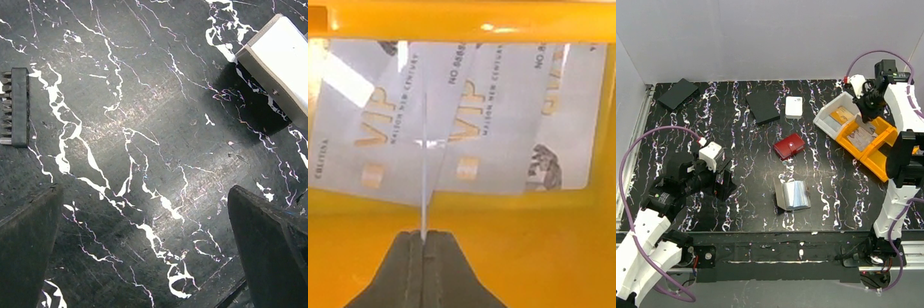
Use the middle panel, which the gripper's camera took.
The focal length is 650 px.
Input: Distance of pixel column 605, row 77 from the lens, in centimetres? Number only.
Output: 26.3
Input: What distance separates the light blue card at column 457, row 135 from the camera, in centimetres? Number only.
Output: 26.5
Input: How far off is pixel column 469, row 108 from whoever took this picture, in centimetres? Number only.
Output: 26.0
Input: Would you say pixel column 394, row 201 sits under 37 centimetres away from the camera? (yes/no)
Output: yes
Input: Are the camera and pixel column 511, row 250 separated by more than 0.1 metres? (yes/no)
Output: yes
